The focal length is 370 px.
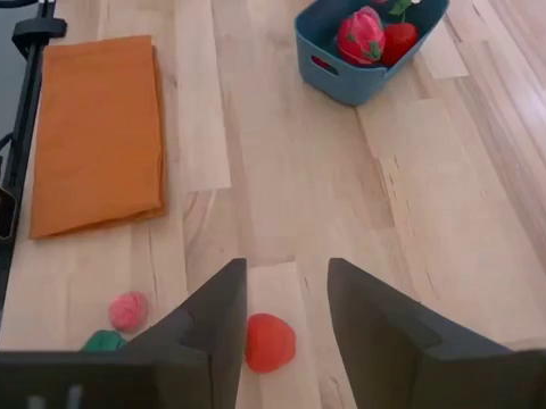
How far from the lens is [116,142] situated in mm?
344

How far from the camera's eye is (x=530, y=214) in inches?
13.31

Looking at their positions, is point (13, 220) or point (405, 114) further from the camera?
point (405, 114)

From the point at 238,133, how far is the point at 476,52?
290 millimetres

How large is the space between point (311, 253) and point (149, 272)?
13.7cm

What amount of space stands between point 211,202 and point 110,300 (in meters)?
0.118

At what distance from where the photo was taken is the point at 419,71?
1.360ft

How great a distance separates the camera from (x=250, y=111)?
38.5 centimetres

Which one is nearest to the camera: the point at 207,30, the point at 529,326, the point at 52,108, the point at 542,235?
the point at 529,326

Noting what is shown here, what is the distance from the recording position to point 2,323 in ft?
0.937

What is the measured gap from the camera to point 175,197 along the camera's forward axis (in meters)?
0.339

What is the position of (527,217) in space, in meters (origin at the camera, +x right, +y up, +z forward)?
(0.227, -0.012, 0.337)

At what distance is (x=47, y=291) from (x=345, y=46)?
35.6 centimetres

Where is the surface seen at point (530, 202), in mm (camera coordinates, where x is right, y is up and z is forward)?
(234, 1, 343)

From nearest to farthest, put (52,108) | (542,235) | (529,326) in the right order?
(529,326), (542,235), (52,108)

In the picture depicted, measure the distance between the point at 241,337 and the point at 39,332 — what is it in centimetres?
27.3

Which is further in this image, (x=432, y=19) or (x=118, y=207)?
(x=432, y=19)

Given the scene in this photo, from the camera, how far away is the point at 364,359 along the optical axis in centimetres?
8.1

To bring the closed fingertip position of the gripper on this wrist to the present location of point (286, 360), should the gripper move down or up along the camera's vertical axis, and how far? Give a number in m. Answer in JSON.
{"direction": "down", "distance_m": 0.091}

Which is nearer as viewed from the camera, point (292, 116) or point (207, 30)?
point (292, 116)

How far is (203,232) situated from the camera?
324 mm

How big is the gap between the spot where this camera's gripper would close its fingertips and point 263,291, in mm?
200

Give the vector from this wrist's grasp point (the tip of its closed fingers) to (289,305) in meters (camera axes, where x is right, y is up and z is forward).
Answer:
(0.007, -0.062, 0.188)

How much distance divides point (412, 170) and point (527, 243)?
0.373 feet

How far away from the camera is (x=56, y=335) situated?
282mm

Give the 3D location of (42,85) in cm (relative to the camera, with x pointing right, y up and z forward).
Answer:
(-24.5, 12.6, 38.1)

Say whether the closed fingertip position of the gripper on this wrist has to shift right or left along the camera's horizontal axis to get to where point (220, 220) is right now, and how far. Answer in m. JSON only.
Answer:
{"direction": "left", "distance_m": 0.053}
